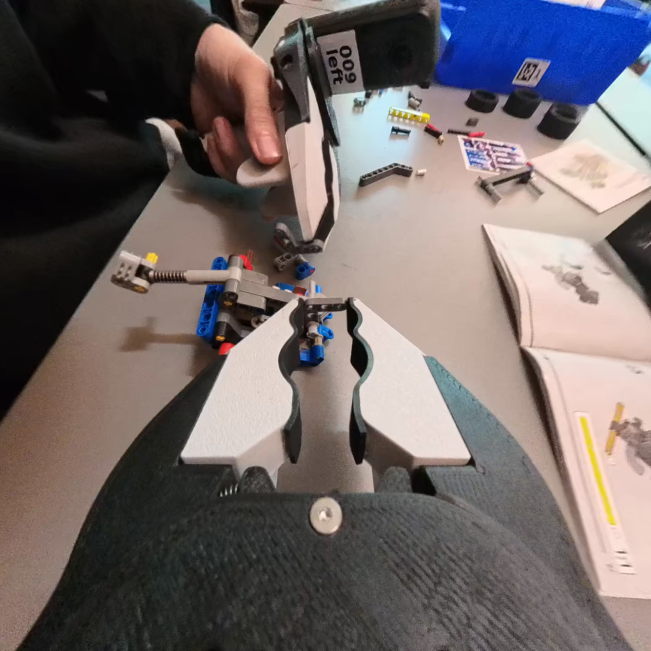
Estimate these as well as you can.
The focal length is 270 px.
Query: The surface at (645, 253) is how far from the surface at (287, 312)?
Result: 32.6 cm
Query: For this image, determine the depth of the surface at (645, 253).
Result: 24.0 cm
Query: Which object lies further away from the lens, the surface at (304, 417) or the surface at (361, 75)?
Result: the surface at (361, 75)
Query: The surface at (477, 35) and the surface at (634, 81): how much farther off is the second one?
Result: 17.7 cm
